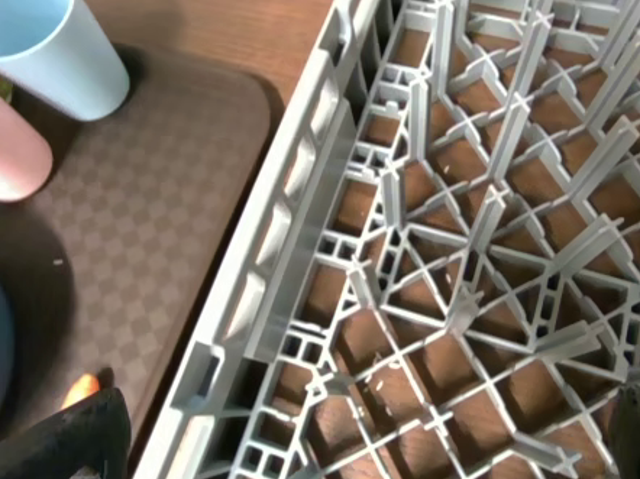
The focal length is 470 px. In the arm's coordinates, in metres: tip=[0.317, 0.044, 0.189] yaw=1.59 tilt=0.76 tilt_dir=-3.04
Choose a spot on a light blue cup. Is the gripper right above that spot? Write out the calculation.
Light blue cup: pixel (49, 67)
Going straight down, the gripper lands at: (398, 420)
Error right in the image ≈ -0.214 m
Error up in the image ≈ 0.209 m
Image right, in the arm's axes = (cos(yaw), sin(yaw)) = (cos(1.59), sin(1.59)) = (-0.019, 1.000)
Image up, in the arm's axes = (-sin(yaw), cos(yaw)) = (-1.000, -0.019)
Move = error right × image right + error up × image up = -0.214 × (-0.019, 1.000) + 0.209 × (-1.000, -0.019) = (-0.205, -0.218) m
New position = tip + move = (0.317, 0.044) + (-0.205, -0.218) = (0.112, -0.174) m
Length of the move = √((-0.205)² + (-0.218)²) = 0.299 m
Lined up (within 0.02 m)? 0.299 ≥ 0.02, so no
